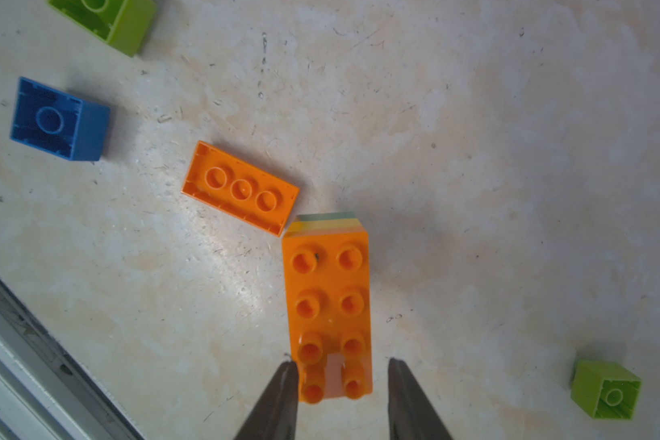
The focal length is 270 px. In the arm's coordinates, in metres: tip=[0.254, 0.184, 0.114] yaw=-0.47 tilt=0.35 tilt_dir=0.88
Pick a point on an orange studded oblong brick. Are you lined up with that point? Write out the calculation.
Orange studded oblong brick: pixel (328, 311)
Spot straight below the gripper: (343, 342)
Error right in the picture ≈ -0.007 m
Error up in the picture ≈ 0.012 m
Picture right, in the arm's axes = (cos(yaw), sin(yaw)) = (cos(-0.47), sin(-0.47)) = (0.892, -0.453)
Picture up, in the arm's axes = (-sin(yaw), cos(yaw)) = (0.453, 0.892)
Move = error right × picture right + error up × picture up = -0.007 × (0.892, -0.453) + 0.012 × (0.453, 0.892) = (-0.001, 0.014) m
New position = tip + move = (0.254, 0.184) + (-0.001, 0.014) = (0.253, 0.198) m
Distance to move = √((-0.001)² + 0.014²) = 0.014 m
Lined up (within 0.02 m)? 0.014 < 0.02, so yes
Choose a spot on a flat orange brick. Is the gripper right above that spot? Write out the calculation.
Flat orange brick: pixel (240, 188)
Spot straight below the gripper: (343, 342)
Error right in the picture ≈ -0.062 m
Error up in the picture ≈ 0.055 m
Picture right, in the arm's axes = (cos(yaw), sin(yaw)) = (cos(-0.47), sin(-0.47)) = (0.892, -0.453)
Picture up, in the arm's axes = (-sin(yaw), cos(yaw)) = (0.453, 0.892)
Move = error right × picture right + error up × picture up = -0.062 × (0.892, -0.453) + 0.055 × (0.453, 0.892) = (-0.030, 0.077) m
New position = tip + move = (0.254, 0.184) + (-0.030, 0.077) = (0.224, 0.261) m
Distance to move = √((-0.030)² + 0.077²) = 0.083 m
Lined up (within 0.02 m)? 0.083 ≥ 0.02, so no
